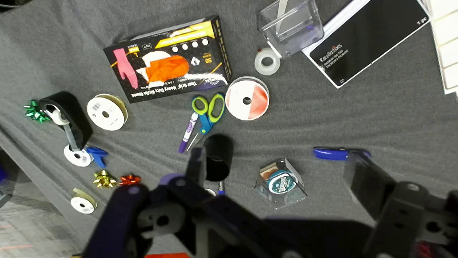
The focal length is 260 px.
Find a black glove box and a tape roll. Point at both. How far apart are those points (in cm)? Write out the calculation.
Black glove box: pixel (164, 65), depth ≈ 54.8 cm
Tape roll: pixel (267, 71), depth ≈ 57.1 cm
Gap in the image plane ≈ 22.0 cm
Depth gap = 57.1 - 54.8 = 2.3 cm
Distance = √(gap in the image plane² + depth gap²) = √(22.0² + 2.3²) = 22.1 cm
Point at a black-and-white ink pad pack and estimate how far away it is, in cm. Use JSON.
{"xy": [372, 39], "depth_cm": 50.8}
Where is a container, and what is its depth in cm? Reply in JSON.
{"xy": [298, 32], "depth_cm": 45.9}
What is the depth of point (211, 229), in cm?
9.0
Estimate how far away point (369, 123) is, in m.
0.619
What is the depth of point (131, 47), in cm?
54.2
